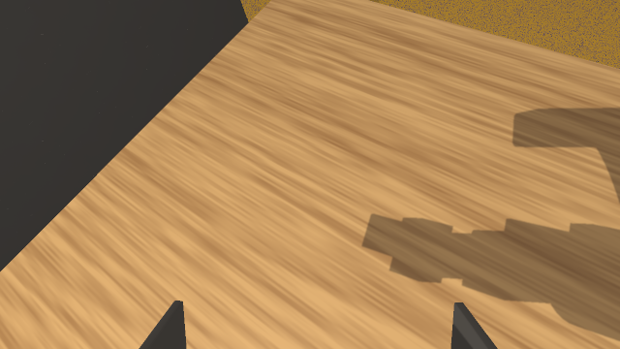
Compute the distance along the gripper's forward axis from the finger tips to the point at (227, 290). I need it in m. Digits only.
0.136
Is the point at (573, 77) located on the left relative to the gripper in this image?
no
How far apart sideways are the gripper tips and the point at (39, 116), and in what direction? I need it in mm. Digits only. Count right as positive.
-320
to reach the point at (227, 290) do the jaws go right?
no
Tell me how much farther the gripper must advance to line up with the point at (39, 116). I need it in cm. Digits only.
29.2
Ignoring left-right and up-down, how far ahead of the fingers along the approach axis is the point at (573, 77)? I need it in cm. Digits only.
21.3
